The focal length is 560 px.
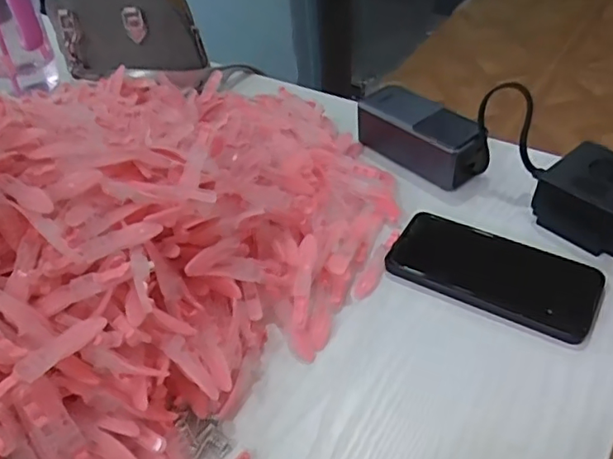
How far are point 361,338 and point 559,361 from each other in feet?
0.466

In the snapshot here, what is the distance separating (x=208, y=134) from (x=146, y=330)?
0.165 metres

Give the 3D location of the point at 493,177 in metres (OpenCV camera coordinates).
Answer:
(0.181, -0.050, 0.542)

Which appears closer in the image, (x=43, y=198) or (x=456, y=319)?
(x=43, y=198)

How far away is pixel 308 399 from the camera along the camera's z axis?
1.281 ft

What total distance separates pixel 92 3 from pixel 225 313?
41.7 cm

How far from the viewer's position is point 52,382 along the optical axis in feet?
1.121

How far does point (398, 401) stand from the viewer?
38.9 centimetres

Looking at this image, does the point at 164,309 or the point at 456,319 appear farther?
the point at 456,319

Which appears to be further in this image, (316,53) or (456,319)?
(316,53)

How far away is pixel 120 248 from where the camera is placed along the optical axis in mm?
380

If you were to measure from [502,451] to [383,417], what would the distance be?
7.8cm

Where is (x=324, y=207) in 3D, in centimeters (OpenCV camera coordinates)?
(1.6, -2.0, 51.7)

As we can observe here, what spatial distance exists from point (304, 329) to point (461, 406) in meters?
0.123

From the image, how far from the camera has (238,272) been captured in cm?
42.9

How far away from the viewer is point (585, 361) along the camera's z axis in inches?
15.58

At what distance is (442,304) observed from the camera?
44.4 cm

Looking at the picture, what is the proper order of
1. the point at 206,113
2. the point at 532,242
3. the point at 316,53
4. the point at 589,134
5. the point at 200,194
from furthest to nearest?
the point at 589,134
the point at 316,53
the point at 206,113
the point at 532,242
the point at 200,194

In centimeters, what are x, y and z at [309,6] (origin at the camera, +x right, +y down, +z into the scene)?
(0.8, -64.5, 161.4)

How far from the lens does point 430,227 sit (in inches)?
19.21

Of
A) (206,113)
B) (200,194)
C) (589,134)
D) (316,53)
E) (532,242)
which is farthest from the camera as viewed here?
(589,134)

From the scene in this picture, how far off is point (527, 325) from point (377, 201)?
0.170m

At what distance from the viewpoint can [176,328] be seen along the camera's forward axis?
14.95 inches
